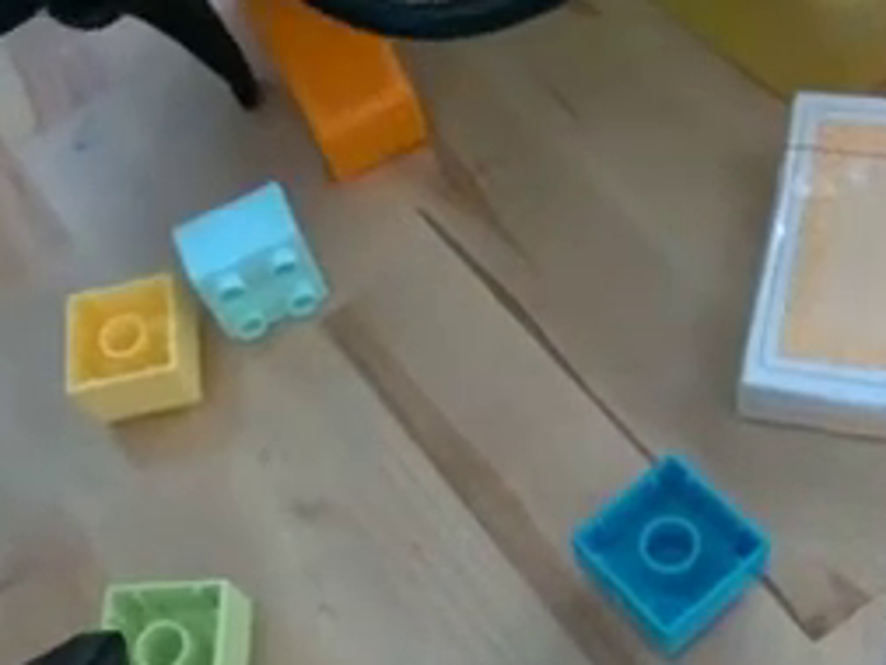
A gripper closing on the light-blue block located at column 250, row 264 needs an opening of about 32 mm.
Between the blue block located at column 670, row 551 and the light-blue block located at column 250, row 264, the one that lies farther from the camera is the light-blue block.
Measured across, the blue block located at column 670, row 551 comes to 35 mm.
The width across the yellow block located at column 134, row 327 works out to 36 mm.
The distance separating the yellow block located at column 134, row 327 and the light-blue block located at column 250, row 264 is roughly 38 mm.
